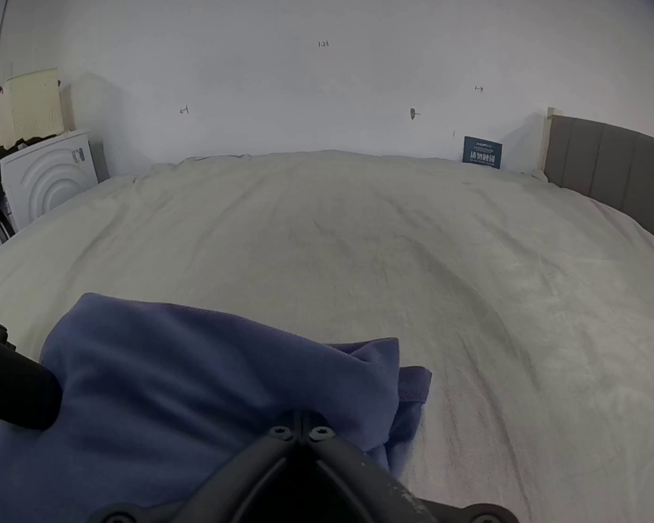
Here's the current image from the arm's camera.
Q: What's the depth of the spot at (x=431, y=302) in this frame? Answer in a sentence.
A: The camera is 18.9 cm from the spot at (x=431, y=302).
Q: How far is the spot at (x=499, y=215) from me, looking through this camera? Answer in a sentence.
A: The spot at (x=499, y=215) sits about 35.3 cm away.
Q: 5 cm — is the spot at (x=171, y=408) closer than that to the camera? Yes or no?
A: No
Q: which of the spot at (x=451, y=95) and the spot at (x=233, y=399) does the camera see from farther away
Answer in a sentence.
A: The spot at (x=451, y=95) is the more distant one.
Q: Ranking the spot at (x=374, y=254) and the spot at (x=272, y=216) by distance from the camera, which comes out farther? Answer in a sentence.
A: It would be the spot at (x=272, y=216).
